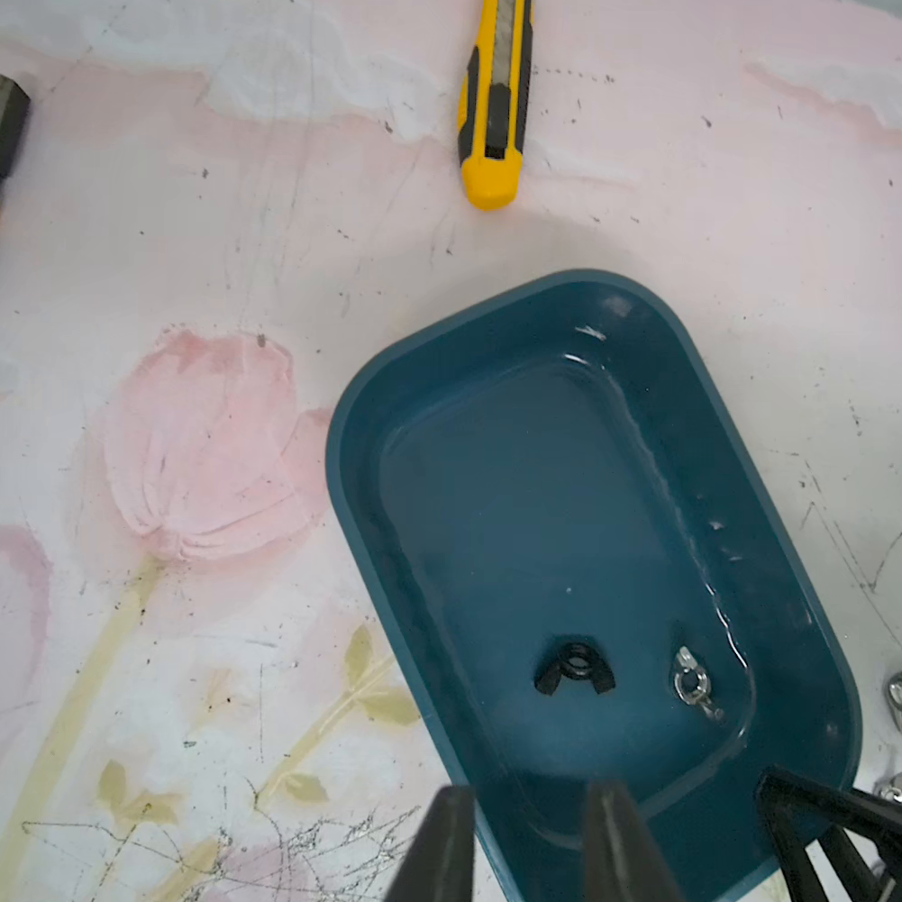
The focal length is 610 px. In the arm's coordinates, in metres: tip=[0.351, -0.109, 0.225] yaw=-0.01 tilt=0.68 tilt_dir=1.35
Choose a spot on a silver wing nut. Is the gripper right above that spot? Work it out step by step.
Silver wing nut: pixel (695, 681)
Going straight down, the gripper lands at: (463, 673)
Offset right in the picture: about 0.118 m
Offset up in the picture: about -0.006 m
Picture right, in the arm's axes = (cos(yaw), sin(yaw)) = (cos(-0.01), sin(-0.01)) = (1.000, -0.010)
Picture up, in the arm's axes = (-sin(yaw), cos(yaw)) = (0.010, 1.000)
Move = offset right * picture right + offset up * picture up = 0.118 * (1.000, -0.010) + (-0.006) * (0.010, 1.000) = (0.118, -0.007) m
New position = tip + move = (0.351, -0.109) + (0.118, -0.007) = (0.469, -0.116) m
Length of the move = sqrt(0.118^2 + (-0.007)^2) = 0.118 m
Lined up (within 0.02 m)? 0.118 >= 0.02, so no
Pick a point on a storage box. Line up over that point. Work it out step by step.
Storage box: pixel (521, 473)
Going straight down, the gripper lands at: (463, 673)
Offset right in the picture: about 0.028 m
Offset up in the picture: about 0.092 m
Picture right, in the arm's axes = (cos(yaw), sin(yaw)) = (cos(-0.01), sin(-0.01)) = (1.000, -0.010)
Picture up, in the arm's axes = (-sin(yaw), cos(yaw)) = (0.010, 1.000)
Move = offset right * picture right + offset up * picture up = 0.028 * (1.000, -0.010) + 0.092 * (0.010, 1.000) = (0.029, 0.092) m
New position = tip + move = (0.351, -0.109) + (0.029, 0.092) = (0.380, -0.017) m
Length of the move = sqrt(0.029^2 + 0.092^2) = 0.096 m
Already lined up (within 0.02 m)? 0.096 >= 0.02, so no
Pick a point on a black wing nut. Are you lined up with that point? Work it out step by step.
Black wing nut: pixel (577, 681)
Going straight down, the gripper lands at: (463, 673)
Offset right in the picture: about 0.057 m
Offset up in the picture: about -0.004 m
Picture right, in the arm's axes = (cos(yaw), sin(yaw)) = (cos(-0.01), sin(-0.01)) = (1.000, -0.010)
Picture up, in the arm's axes = (-sin(yaw), cos(yaw)) = (0.010, 1.000)
Move = offset right * picture right + offset up * picture up = 0.057 * (1.000, -0.010) + (-0.004) * (0.010, 1.000) = (0.057, -0.005) m
New position = tip + move = (0.351, -0.109) + (0.057, -0.005) = (0.408, -0.114) m
Length of the move = sqrt(0.057^2 + (-0.005)^2) = 0.057 m
Lined up (within 0.02 m)? 0.057 >= 0.02, so no
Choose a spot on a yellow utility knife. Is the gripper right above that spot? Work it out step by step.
Yellow utility knife: pixel (495, 86)
Going straight down, the gripper lands at: (463, 673)
Offset right in the picture: about 0.010 m
Offset up in the picture: about 0.281 m
Picture right, in the arm's axes = (cos(yaw), sin(yaw)) = (cos(-0.01), sin(-0.01)) = (1.000, -0.010)
Picture up, in the arm's axes = (-sin(yaw), cos(yaw)) = (0.010, 1.000)
Move = offset right * picture right + offset up * picture up = 0.010 * (1.000, -0.010) + 0.281 * (0.010, 1.000) = (0.013, 0.281) m
New position = tip + move = (0.351, -0.109) + (0.013, 0.281) = (0.364, 0.172) m
Length of the move = sqrt(0.013^2 + 0.281^2) = 0.281 m
Lined up (within 0.02 m)? 0.281 >= 0.02, so no
